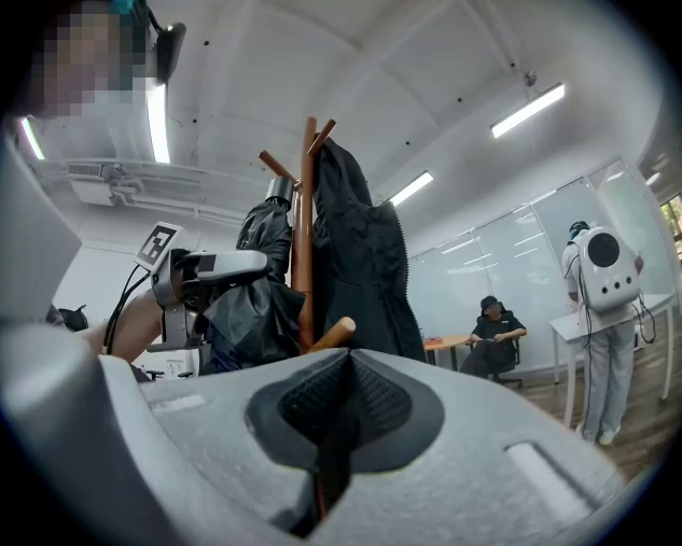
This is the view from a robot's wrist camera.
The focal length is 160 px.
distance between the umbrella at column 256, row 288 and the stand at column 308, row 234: 0.13 metres.
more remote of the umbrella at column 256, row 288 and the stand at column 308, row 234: The stand.
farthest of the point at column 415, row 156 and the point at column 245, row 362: The point at column 415, row 156.
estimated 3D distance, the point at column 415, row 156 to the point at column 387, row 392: 3.38 metres.
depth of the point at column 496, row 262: 2.00 metres.
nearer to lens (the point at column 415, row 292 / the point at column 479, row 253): The point at column 479, row 253.
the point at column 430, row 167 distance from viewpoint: 2.53 metres.
